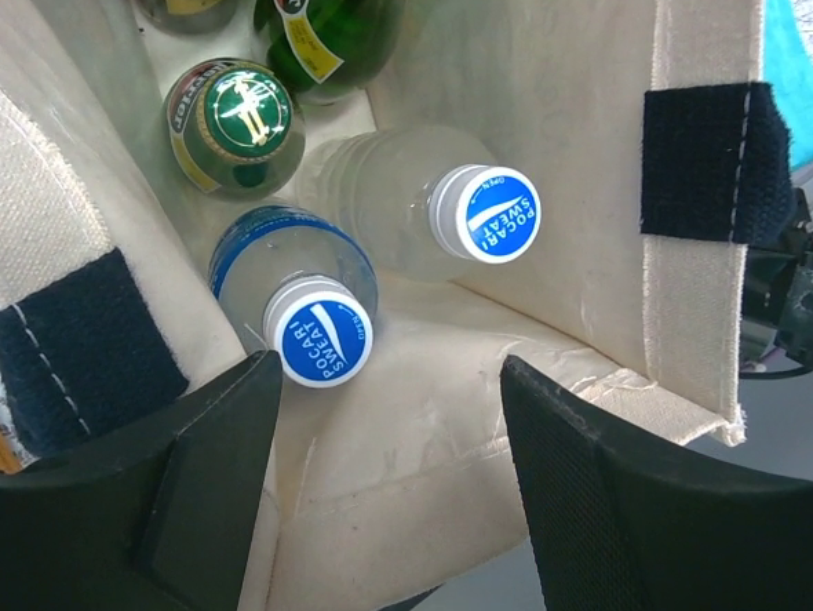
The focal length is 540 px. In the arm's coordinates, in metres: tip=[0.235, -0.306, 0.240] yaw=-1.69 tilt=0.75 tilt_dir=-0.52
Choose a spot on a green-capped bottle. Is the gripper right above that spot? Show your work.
Green-capped bottle: at (327, 17)
Where the gripper would land: (370, 350)
Error right in the picture ≈ 0.005 m (measured in the arm's xy plane; from this camera angle, the point appears left of the landing spot)
Error up in the picture ≈ 0.112 m
Picture right, in the arm's axes = (cos(yaw), sin(yaw)) = (cos(-1.69), sin(-1.69)) = (-0.119, -0.993)
Picture up, in the arm's axes = (-sin(yaw), cos(yaw)) = (0.993, -0.119)
Move = error right * picture right + error up * picture up = 0.005 * (-0.119, -0.993) + 0.112 * (0.993, -0.119) = (0.111, -0.018) m
Goal = tip + move = (0.235, -0.306) + (0.111, -0.018) = (0.346, -0.324) m
Distance to move = sqrt(0.111^2 + (-0.018)^2) = 0.112 m
Lined up (within 0.02 m)? 0.112 >= 0.02, so no
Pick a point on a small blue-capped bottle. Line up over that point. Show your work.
Small blue-capped bottle: at (422, 196)
Where the gripper would land: (370, 350)
Error right in the picture ≈ 0.026 m
Error up in the picture ≈ 0.045 m
Picture right, in the arm's axes = (cos(yaw), sin(yaw)) = (cos(-1.69), sin(-1.69)) = (-0.119, -0.993)
Picture up, in the arm's axes = (-sin(yaw), cos(yaw)) = (0.993, -0.119)
Move = error right * picture right + error up * picture up = 0.026 * (-0.119, -0.993) + 0.045 * (0.993, -0.119) = (0.042, -0.031) m
Goal = tip + move = (0.235, -0.306) + (0.042, -0.031) = (0.277, -0.337) m
Distance to move = sqrt(0.042^2 + (-0.031)^2) = 0.052 m
Lined up to begin with (within 0.02 m)? 0.052 >= 0.02, so no
